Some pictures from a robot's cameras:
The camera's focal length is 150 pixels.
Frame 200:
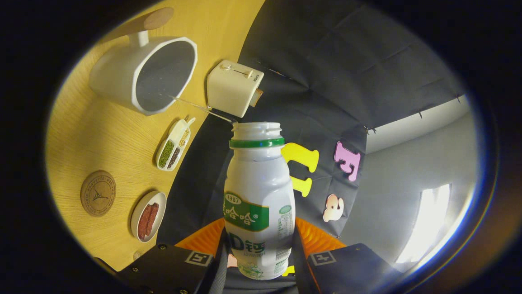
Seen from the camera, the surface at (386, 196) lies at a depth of 1.364 m.
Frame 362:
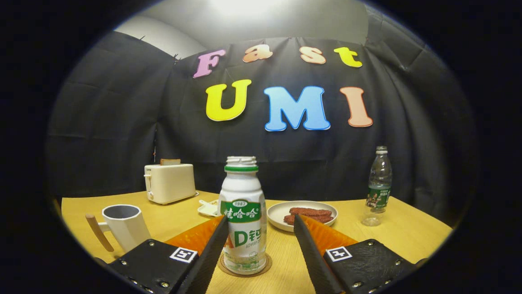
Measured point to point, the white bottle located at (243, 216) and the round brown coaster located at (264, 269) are 0.132 m apart.
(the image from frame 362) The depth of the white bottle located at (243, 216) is 0.134 m.
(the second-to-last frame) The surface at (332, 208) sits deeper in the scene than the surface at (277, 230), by 0.887 m.
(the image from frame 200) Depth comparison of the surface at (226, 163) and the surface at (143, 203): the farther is the surface at (226, 163).
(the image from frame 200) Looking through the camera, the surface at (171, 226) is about 0.577 m away.
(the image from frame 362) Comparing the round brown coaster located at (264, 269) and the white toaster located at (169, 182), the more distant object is the white toaster.
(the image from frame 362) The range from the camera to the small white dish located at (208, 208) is 0.439 m.
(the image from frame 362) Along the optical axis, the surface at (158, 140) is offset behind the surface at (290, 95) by 0.258 m.
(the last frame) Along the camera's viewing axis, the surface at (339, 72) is 0.751 m out.
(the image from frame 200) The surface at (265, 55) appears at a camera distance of 0.903 m.
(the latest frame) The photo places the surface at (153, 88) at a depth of 1.033 m.
